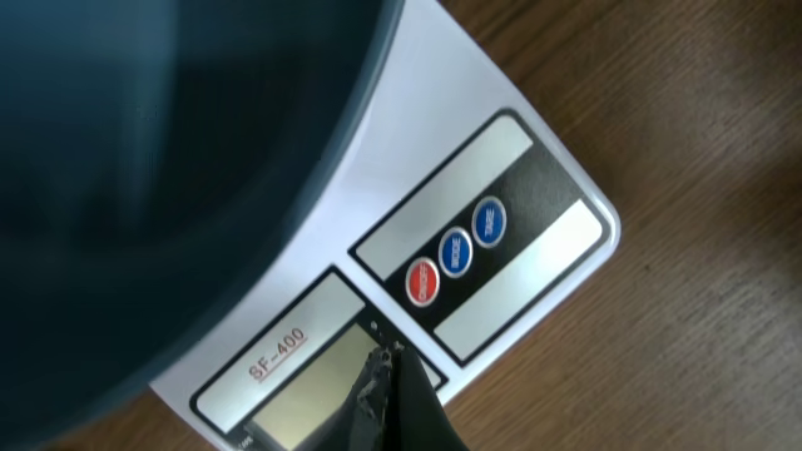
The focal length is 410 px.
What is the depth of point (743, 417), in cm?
15.1
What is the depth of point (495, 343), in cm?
13.7
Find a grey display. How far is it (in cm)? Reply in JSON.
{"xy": [315, 395], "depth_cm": 13.6}
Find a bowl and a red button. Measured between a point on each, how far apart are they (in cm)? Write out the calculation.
Bowl: pixel (164, 150), depth ≈ 11.3 cm
Red button: pixel (422, 282), depth ≈ 13.2 cm
Gap across the image ≈ 8.3 cm
Depth gap = 13.2 − 11.3 = 1.9 cm
Straight-line distance = √(gap across the image² + depth gap²) = √(8.3² + 1.9²) = 8.5 cm
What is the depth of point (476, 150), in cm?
12.7
